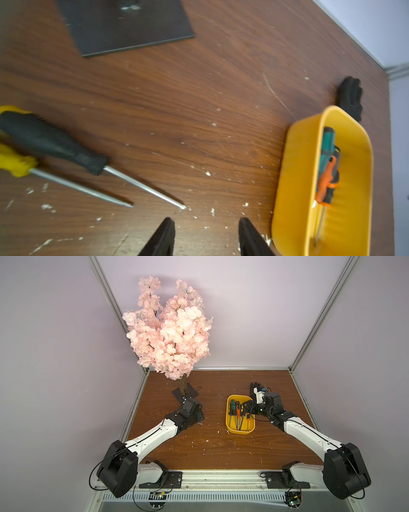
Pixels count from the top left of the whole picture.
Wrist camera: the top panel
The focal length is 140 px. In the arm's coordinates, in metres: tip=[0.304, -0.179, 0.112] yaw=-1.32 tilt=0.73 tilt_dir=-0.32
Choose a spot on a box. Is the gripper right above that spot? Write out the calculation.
Box: pixel (294, 177)
Going straight down, the gripper lands at: (171, 190)
Gap right in the image ≈ 0.171 m
Gap up in the image ≈ 0.011 m
Image right, in the arm's axes = (cos(yaw), sin(yaw)) = (cos(-1.32), sin(-1.32)) = (0.248, -0.969)
Image up, in the arm's axes = (-sin(yaw), cos(yaw)) = (0.969, 0.248)
Move = gap right × image right + gap up × image up = 0.171 × (0.248, -0.969) + 0.011 × (0.969, 0.248) = (0.053, -0.163) m
Target = tip + move = (0.304, -0.179) + (0.053, -0.163) = (0.357, -0.342) m
Distance to move = √(0.053² + (-0.163)²) = 0.171 m
Lined up (within 0.02 m)? 0.171 ≥ 0.02, so no
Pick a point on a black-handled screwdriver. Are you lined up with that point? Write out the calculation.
Black-handled screwdriver: pixel (51, 142)
Going straight down, the gripper lands at: (171, 190)
Gap right in the image ≈ -0.110 m
Gap up in the image ≈ 0.051 m
Image right, in the arm's axes = (cos(yaw), sin(yaw)) = (cos(-1.32), sin(-1.32)) = (0.248, -0.969)
Image up, in the arm's axes = (-sin(yaw), cos(yaw)) = (0.969, 0.248)
Move = gap right × image right + gap up × image up = -0.110 × (0.248, -0.969) + 0.051 × (0.969, 0.248) = (0.022, 0.119) m
Target = tip + move = (0.304, -0.179) + (0.022, 0.119) = (0.326, -0.060) m
Distance to move = √(0.022² + 0.119²) = 0.121 m
Lined up (within 0.02 m)? 0.121 ≥ 0.02, so no
